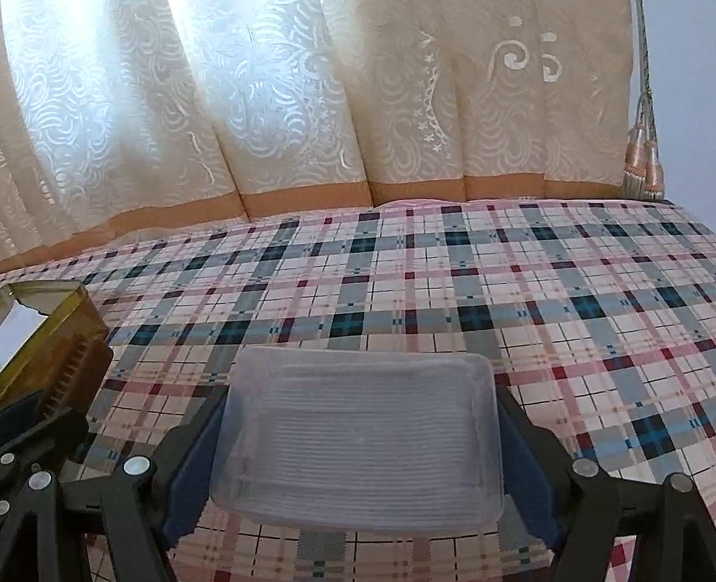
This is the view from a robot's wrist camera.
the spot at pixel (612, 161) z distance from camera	13.1 inches
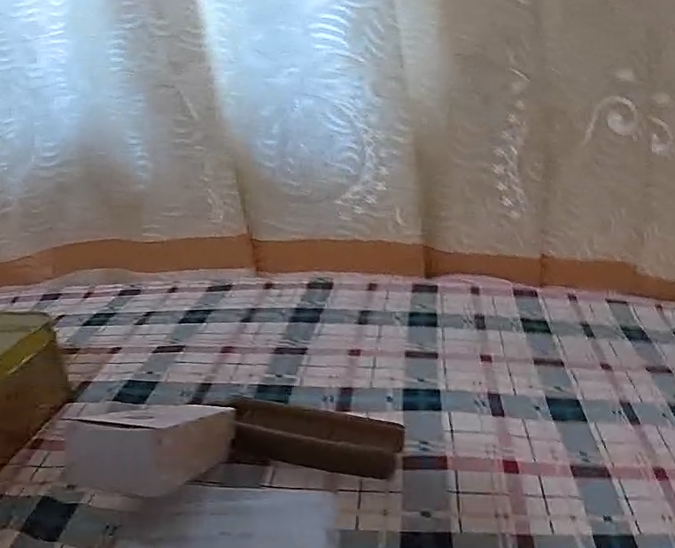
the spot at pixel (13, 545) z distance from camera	7.1 inches
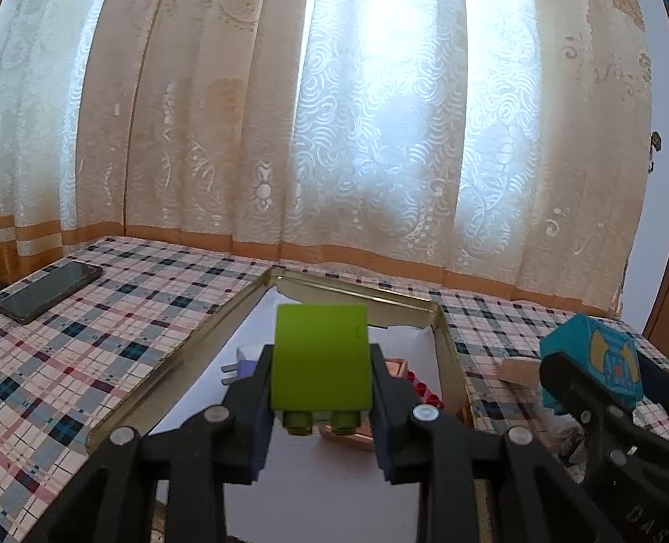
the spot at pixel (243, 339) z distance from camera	11.0 inches
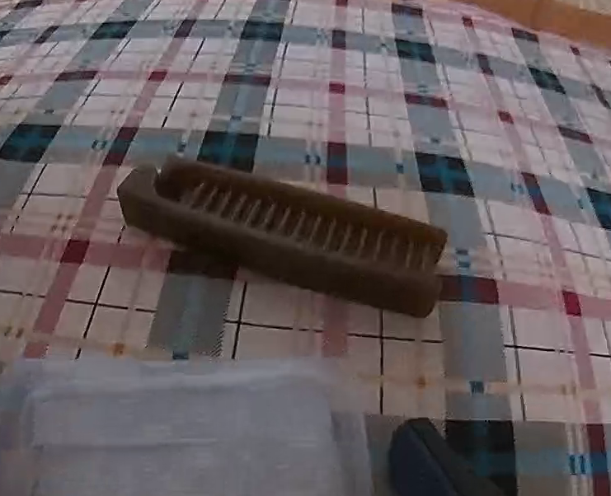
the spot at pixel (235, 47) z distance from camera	9.6 inches
